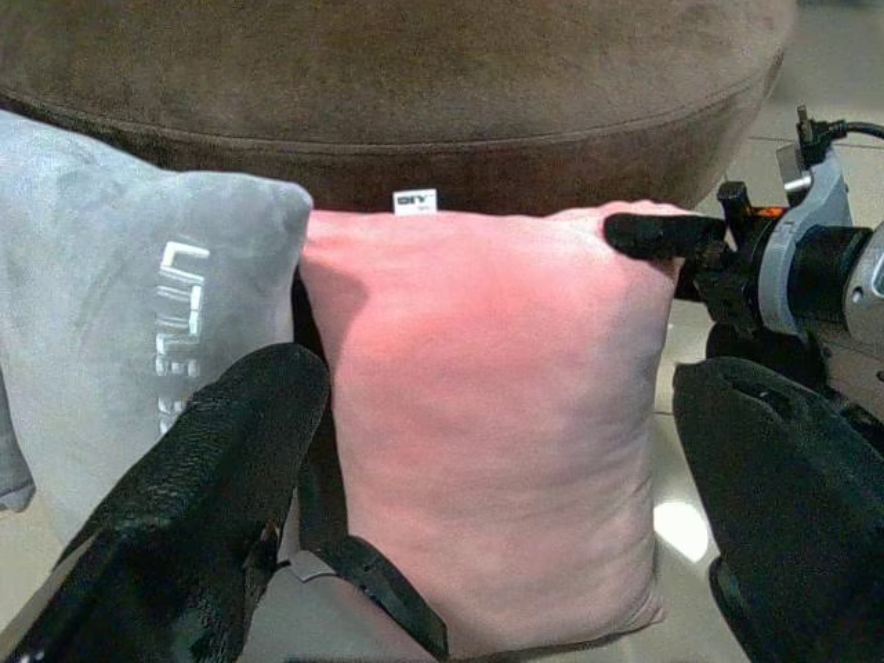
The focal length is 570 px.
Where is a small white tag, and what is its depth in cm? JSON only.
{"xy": [419, 200], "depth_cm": 37.6}
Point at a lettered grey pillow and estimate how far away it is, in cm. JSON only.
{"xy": [145, 275], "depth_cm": 28.9}
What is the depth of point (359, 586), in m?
0.25
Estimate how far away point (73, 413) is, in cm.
34.1
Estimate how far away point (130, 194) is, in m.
0.29
